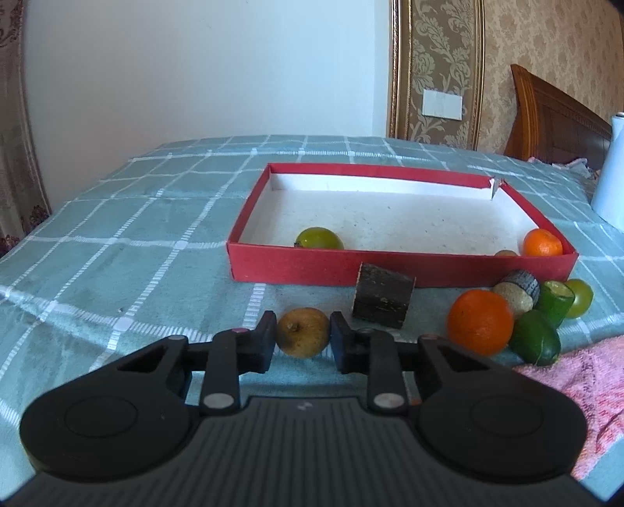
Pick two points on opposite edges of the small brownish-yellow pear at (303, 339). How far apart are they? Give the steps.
Physical size ≈ 2.5 cm
Edge pixels: (303, 307), (303, 358)
Size in the image = 358 - 307 = 51 px
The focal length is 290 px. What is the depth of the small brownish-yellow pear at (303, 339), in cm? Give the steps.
Depth = focal length × physical size / size in the image = 290 × 2.5 / 51 = 14.2 cm
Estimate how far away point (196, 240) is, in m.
0.27
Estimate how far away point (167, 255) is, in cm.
24.3
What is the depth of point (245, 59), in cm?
71.8
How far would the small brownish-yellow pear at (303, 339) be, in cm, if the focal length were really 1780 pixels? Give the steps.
Depth = focal length × physical size / size in the image = 1780 × 2.5 / 51 = 87.3 cm
